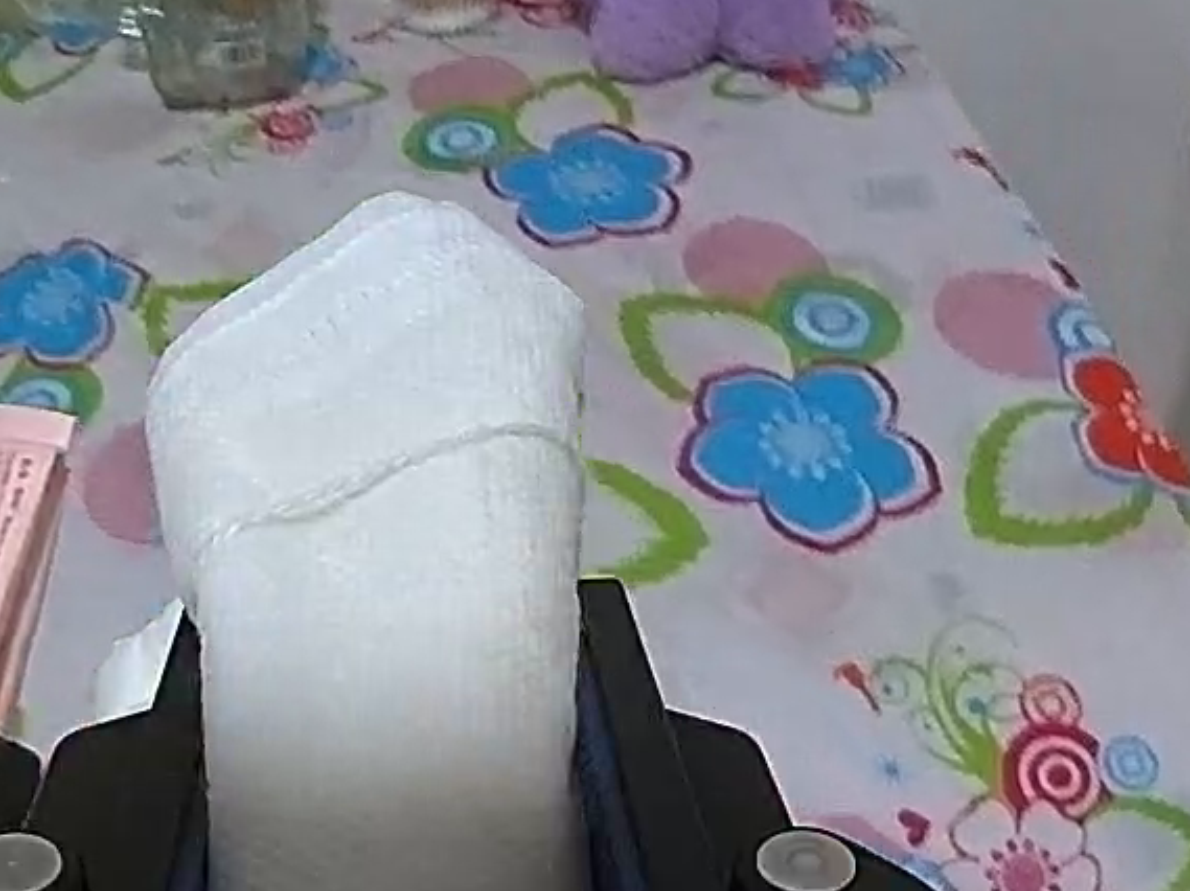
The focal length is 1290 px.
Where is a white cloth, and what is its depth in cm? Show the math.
Pixel: (375, 643)
Endpoints: (206, 771), (572, 770)
Size in the image = √((572 - 206)² + (771 - 770)²) = 366 px
True size ≈ 2.7 cm
Distance = focal length · true size / size in the image = 1290 · 2.7 / 366 = 9.5 cm
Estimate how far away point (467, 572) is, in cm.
10.0
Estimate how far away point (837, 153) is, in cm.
52.3
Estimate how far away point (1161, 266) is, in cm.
82.7
